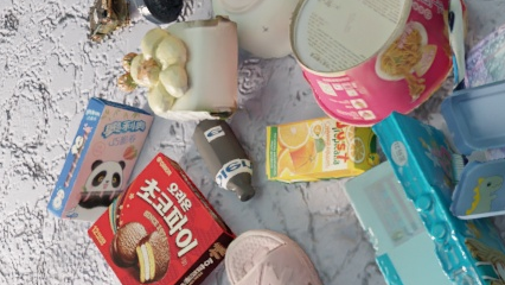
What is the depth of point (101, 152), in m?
1.331
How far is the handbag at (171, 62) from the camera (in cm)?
123.4
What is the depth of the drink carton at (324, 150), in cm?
114.6
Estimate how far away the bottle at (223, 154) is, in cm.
123.3
